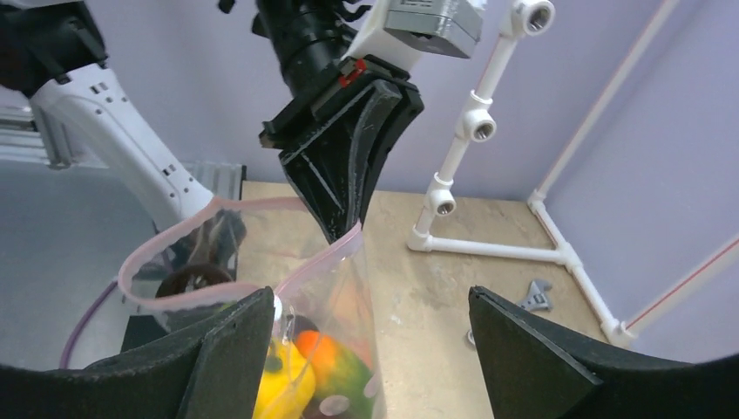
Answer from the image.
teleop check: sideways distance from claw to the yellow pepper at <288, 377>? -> Left by 0.069 m.
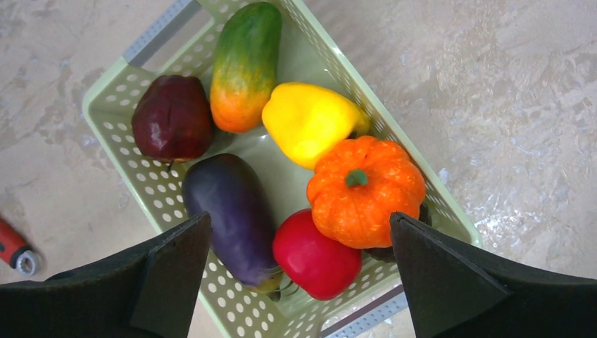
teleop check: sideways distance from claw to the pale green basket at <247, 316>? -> Left by 0.050 m.
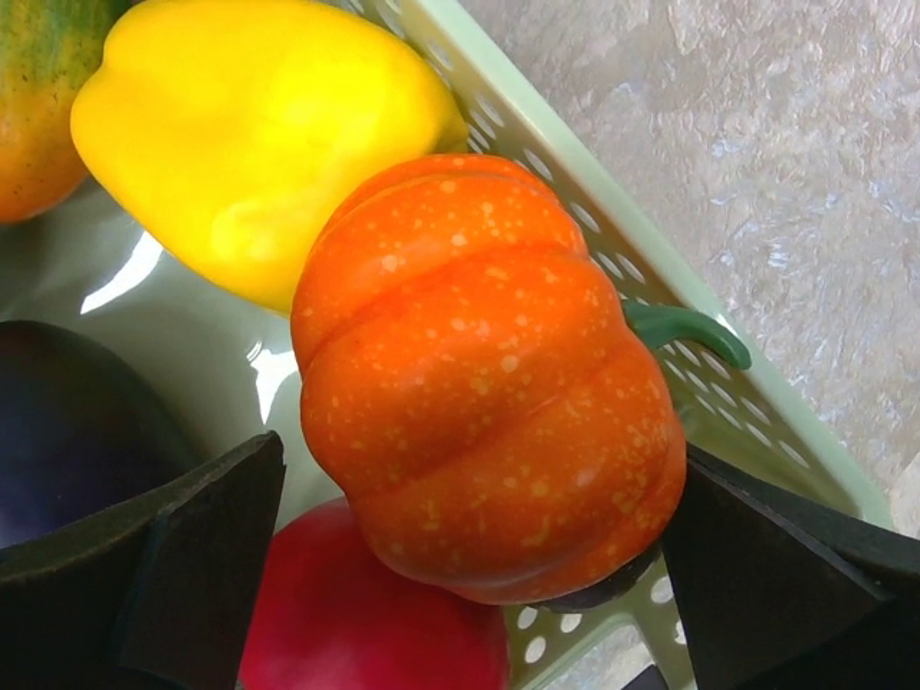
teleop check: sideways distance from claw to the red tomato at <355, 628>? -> Left by 0.025 m.
